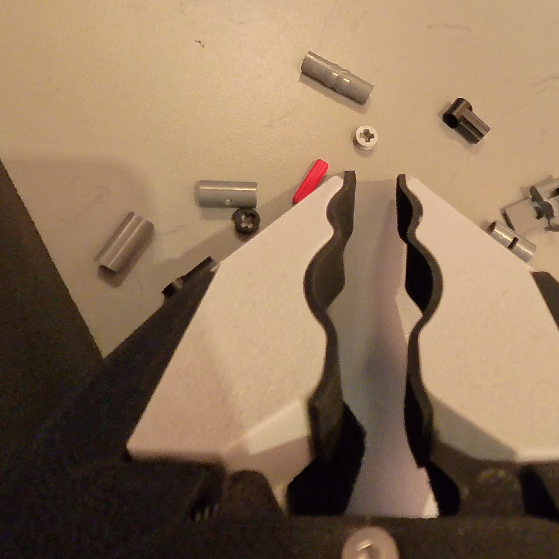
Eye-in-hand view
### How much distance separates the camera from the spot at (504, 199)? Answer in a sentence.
In camera coordinates, the spot at (504, 199) has a depth of 0.155 meters.

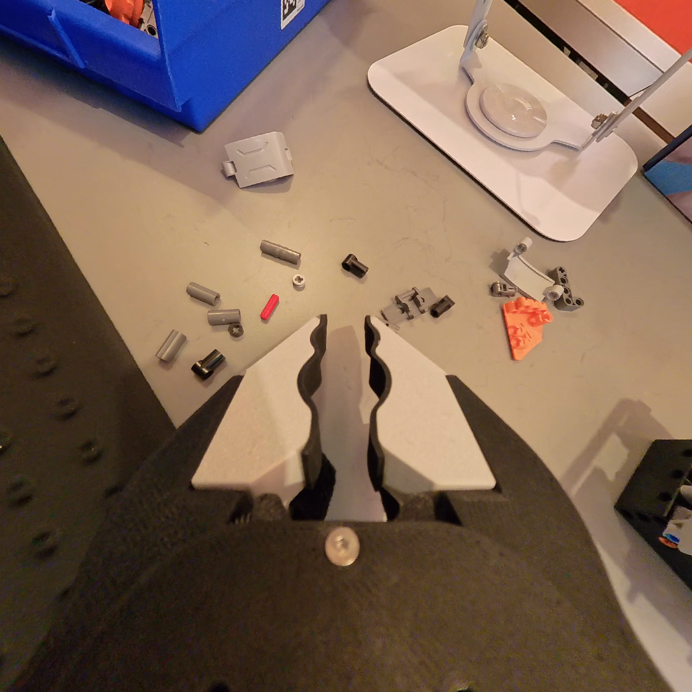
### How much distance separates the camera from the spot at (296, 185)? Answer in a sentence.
In camera coordinates, the spot at (296, 185) has a depth of 0.202 meters.

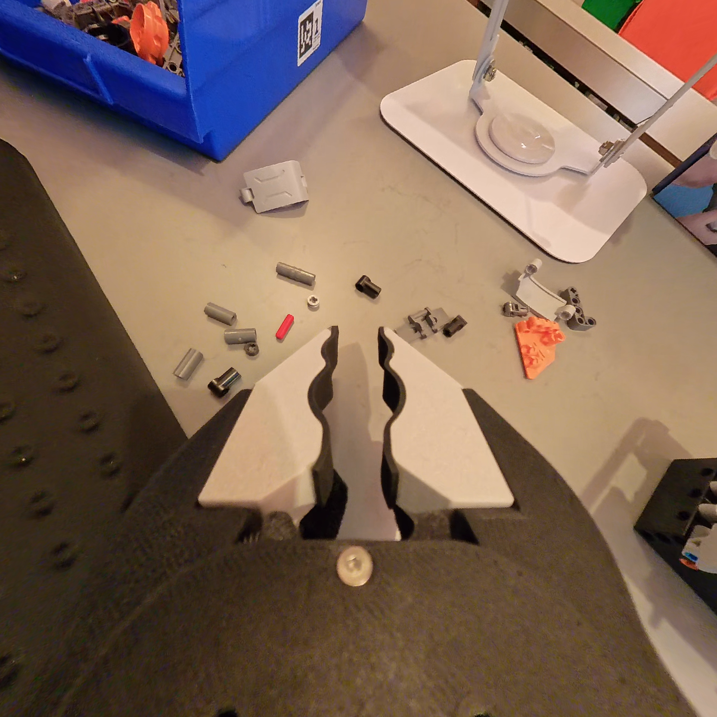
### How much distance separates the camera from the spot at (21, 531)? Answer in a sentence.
In camera coordinates, the spot at (21, 531) has a depth of 0.111 meters.

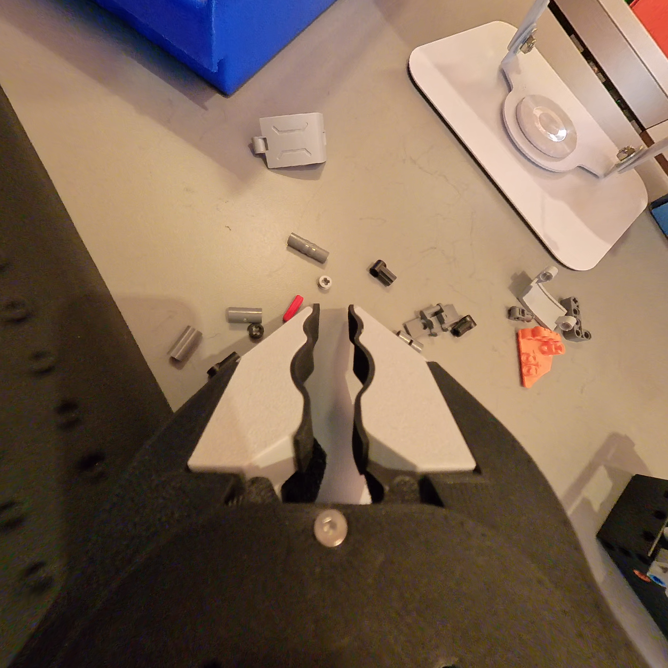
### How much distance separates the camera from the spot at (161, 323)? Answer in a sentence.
In camera coordinates, the spot at (161, 323) has a depth of 0.134 meters.

